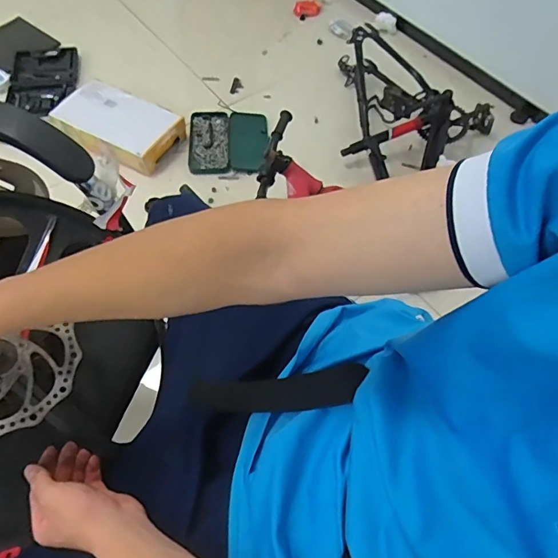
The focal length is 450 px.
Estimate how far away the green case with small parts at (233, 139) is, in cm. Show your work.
Edges: (189, 143), (268, 143)
Physical size ≈ 25.0 cm
Size in pixels = 268 − 189 = 79 px
Depth = focal length × physical size ÷ size in pixels = 450 × 25.0 ÷ 79 = 142.4 cm
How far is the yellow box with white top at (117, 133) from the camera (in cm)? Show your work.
Edges: (60, 102), (169, 148)
Physical size ≈ 36.1 cm
Size in pixels = √((169 − 60)² + (148 − 102)²) = 118 px
Depth = focal length × physical size ÷ size in pixels = 450 × 36.1 ÷ 118 = 137.7 cm
